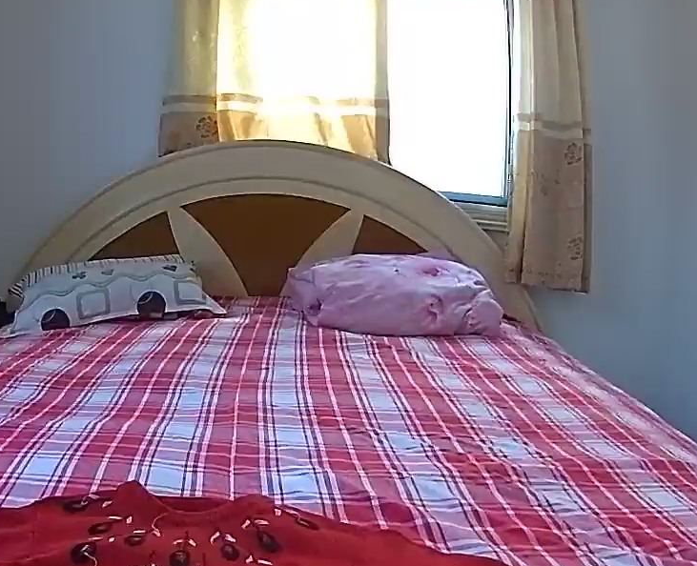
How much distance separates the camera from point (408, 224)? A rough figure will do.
about 2020 mm
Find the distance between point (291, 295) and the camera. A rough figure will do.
about 1857 mm
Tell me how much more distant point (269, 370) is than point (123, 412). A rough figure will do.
about 291 mm
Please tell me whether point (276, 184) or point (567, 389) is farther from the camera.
point (276, 184)
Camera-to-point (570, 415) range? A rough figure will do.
about 992 mm
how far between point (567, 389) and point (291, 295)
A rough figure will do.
about 966 mm
